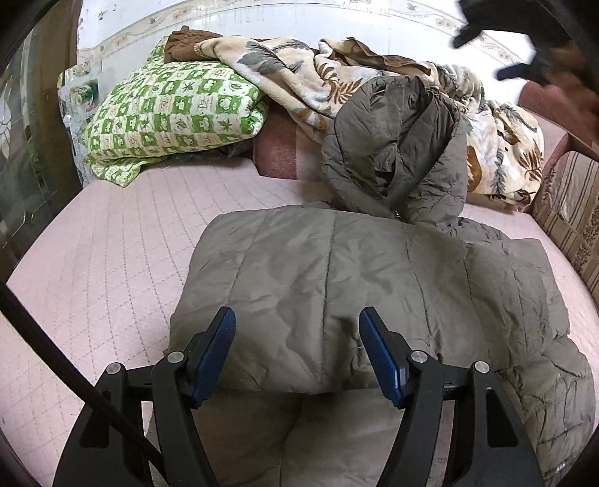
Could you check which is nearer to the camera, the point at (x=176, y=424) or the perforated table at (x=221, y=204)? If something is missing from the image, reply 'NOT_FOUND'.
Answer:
NOT_FOUND
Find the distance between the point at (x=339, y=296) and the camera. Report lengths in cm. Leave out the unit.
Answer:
15.0
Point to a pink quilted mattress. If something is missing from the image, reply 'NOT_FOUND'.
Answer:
(x=112, y=239)
